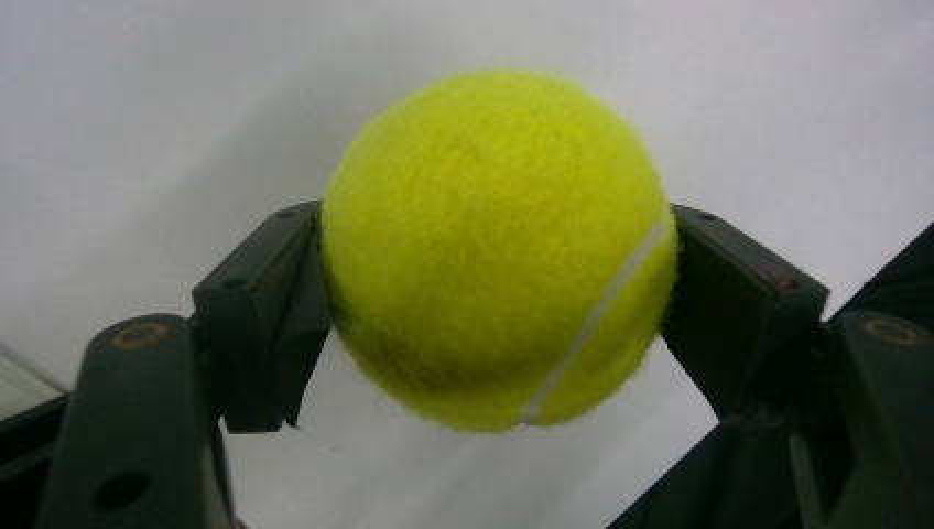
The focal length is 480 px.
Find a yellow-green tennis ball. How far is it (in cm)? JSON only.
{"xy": [501, 245], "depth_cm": 6.1}
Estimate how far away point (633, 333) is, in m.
0.067
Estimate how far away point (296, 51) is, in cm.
13.8
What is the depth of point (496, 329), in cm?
6.2
